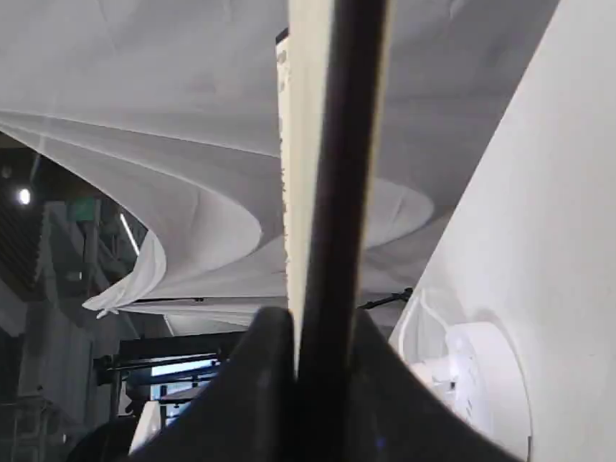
Query: Looking at this photo, what's the depth of the spot at (29, 282)? (Unit: mm) Format: JSON
Result: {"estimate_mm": 4749}
Query: Looking at this photo, what's the depth of the spot at (348, 315)? (Unit: mm) Format: JSON
Result: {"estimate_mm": 94}
Query: Looking at this photo, what's the depth of the spot at (569, 402)? (Unit: mm) Format: JSON
Result: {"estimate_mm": 468}
Query: Looking at this photo, what's the depth of the spot at (477, 100)? (Unit: mm) Format: JSON
Result: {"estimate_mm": 1709}
Query: Looking at this photo, what's the depth of the spot at (408, 369)? (Unit: mm) Format: JSON
Result: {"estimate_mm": 92}
Query: Looking at this photo, what's the depth of the spot at (593, 317)? (Unit: mm) Format: JSON
Result: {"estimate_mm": 425}
